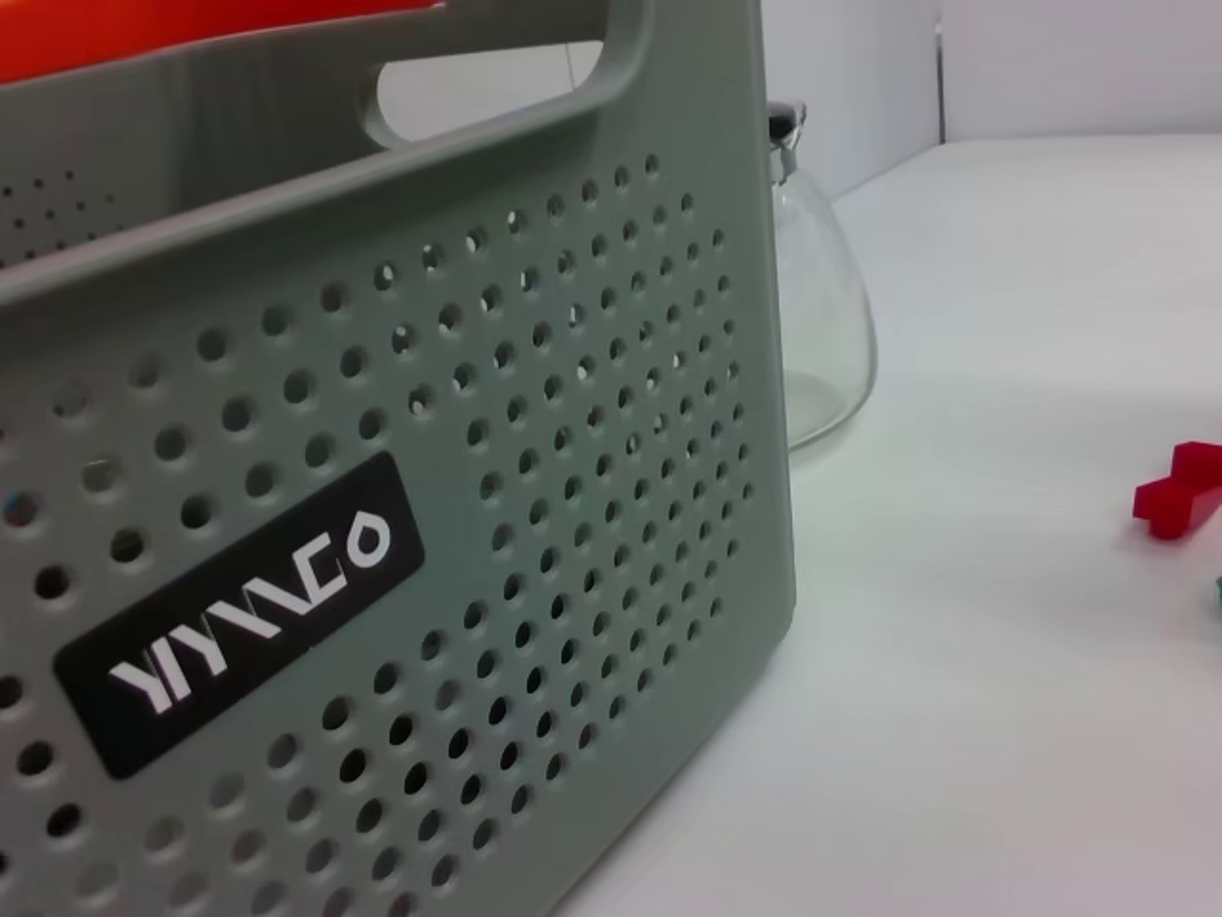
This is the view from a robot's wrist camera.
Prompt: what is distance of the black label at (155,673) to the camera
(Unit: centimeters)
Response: The depth is 15.8 cm.

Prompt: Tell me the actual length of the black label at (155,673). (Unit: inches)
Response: 2.2 in.

